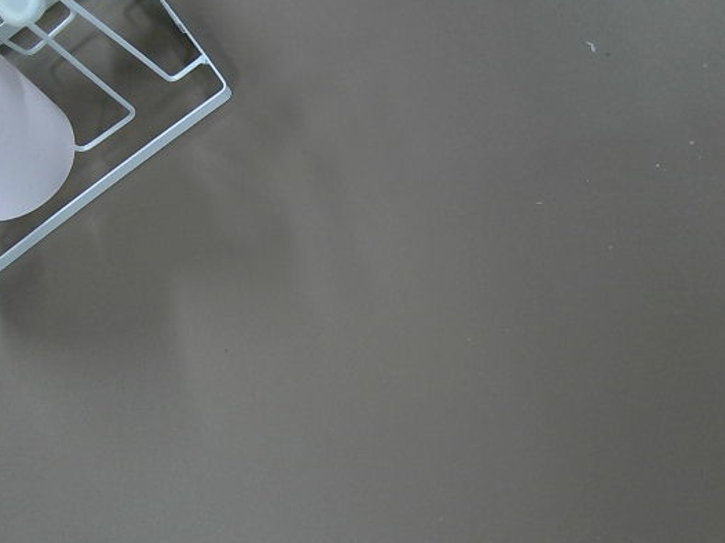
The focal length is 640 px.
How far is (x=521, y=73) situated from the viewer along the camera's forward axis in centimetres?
40.5

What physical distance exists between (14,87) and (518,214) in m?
0.283

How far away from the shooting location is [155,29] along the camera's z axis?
413 mm

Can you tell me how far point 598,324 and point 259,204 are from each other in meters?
0.219

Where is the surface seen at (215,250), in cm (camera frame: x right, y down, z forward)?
(-9.3, -1.4, 40.2)

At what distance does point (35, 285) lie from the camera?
15.90 inches

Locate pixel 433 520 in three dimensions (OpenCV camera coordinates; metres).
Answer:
(0.042, 0.146, 0.384)

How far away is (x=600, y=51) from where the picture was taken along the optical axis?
405 mm

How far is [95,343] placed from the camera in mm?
400

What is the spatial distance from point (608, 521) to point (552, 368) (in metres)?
0.092

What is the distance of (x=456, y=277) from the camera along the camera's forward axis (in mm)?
396

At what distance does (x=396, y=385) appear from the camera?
1.284ft

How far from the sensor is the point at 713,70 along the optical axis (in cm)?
40.1

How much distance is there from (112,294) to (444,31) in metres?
0.271

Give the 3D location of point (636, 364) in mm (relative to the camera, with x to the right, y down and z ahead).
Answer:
(161, 55, 388)

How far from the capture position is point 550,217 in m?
0.397

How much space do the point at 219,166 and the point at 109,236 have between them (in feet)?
0.276

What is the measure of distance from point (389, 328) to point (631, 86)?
21.3cm
